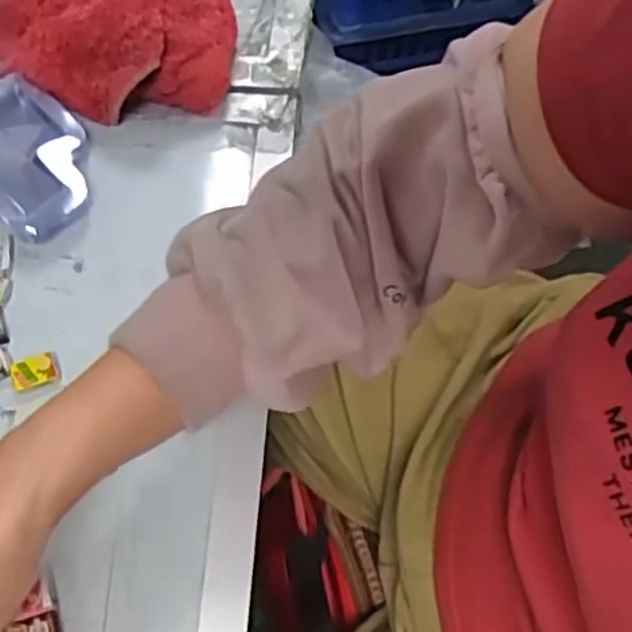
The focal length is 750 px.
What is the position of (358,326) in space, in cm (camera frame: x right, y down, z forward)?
(1.7, 0.5, 33.1)

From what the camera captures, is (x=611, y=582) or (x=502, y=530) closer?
(x=611, y=582)

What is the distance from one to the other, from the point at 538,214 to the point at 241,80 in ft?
0.921

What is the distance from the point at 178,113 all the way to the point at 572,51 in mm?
303

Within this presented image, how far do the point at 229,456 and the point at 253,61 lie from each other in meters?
0.276

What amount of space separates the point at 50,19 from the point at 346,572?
0.430 m

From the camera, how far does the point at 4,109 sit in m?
0.477

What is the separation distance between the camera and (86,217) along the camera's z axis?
459 millimetres

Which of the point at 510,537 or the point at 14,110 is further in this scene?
the point at 14,110

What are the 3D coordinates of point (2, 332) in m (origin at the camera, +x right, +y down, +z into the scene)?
(-0.185, 0.010, 0.422)

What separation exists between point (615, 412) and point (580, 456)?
24 mm

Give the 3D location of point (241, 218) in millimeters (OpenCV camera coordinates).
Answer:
(-34, -43, 334)

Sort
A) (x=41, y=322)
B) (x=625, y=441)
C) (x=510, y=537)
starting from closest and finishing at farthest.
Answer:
(x=625, y=441)
(x=510, y=537)
(x=41, y=322)

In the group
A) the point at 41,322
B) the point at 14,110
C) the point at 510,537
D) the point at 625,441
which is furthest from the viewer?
the point at 14,110

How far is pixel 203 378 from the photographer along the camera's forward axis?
0.307 metres

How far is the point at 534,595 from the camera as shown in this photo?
0.333 metres

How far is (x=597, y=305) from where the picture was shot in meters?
0.267

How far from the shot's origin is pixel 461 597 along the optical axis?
37.4cm

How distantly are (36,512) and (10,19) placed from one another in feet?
1.176

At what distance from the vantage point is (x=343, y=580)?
54.6 cm

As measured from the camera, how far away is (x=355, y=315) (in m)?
0.331

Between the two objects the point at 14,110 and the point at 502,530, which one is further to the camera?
the point at 14,110

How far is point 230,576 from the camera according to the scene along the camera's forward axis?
1.260ft
